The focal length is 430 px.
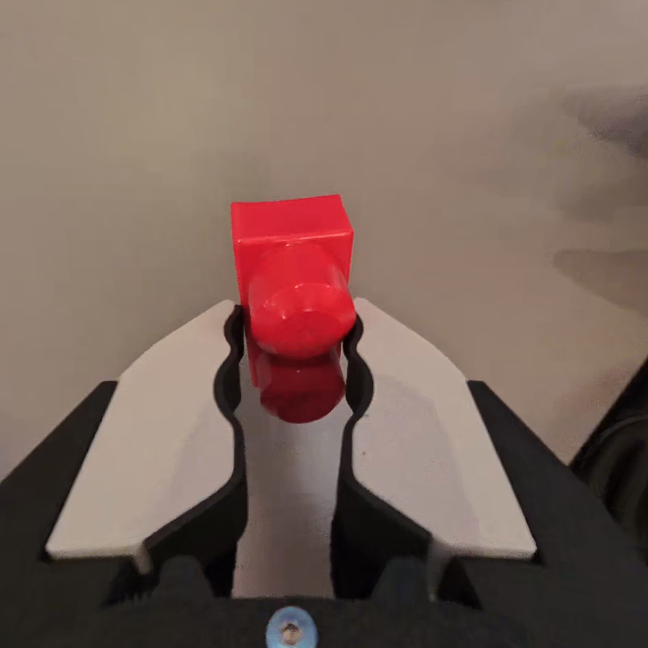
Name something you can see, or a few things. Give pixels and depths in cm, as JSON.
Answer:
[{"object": "glossy red plastic mega block", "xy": [293, 268], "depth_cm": 10.4}]

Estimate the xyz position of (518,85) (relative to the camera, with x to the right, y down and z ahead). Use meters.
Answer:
(0.087, -0.109, 0.207)

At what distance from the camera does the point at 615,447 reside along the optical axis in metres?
0.302

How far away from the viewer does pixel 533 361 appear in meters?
0.227

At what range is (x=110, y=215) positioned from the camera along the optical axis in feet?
0.590

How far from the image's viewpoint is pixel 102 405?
0.273ft

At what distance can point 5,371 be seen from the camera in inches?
7.06

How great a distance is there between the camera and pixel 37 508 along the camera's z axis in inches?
2.48

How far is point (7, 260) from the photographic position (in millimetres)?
174

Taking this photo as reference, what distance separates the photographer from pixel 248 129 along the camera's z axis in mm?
187

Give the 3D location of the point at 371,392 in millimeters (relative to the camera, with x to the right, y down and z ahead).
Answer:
(9, 15, 91)

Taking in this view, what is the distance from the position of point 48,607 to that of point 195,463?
0.027 metres

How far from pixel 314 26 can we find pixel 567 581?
0.209m
